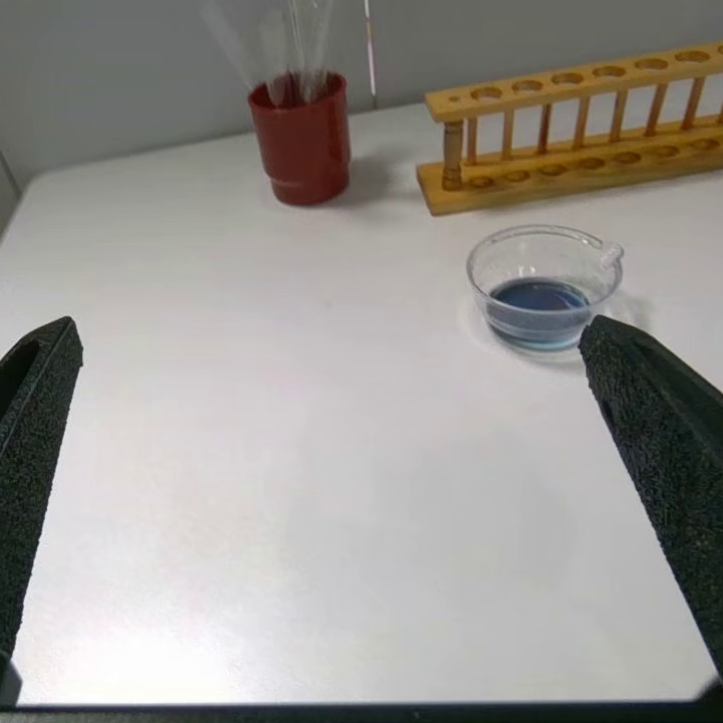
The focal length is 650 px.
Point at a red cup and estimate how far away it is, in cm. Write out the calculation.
Location: (301, 132)
Edge pixels: (298, 102), (314, 203)
Size in the image = √((314 − 298)² + (203 − 102)²) = 102 px
Real size ≈ 8.5 cm
Depth = focal length × real size ÷ size in the image = 650 × 8.5 ÷ 102 = 54.2 cm
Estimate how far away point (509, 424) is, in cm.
35.4
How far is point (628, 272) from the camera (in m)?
0.42
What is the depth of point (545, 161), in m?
0.51
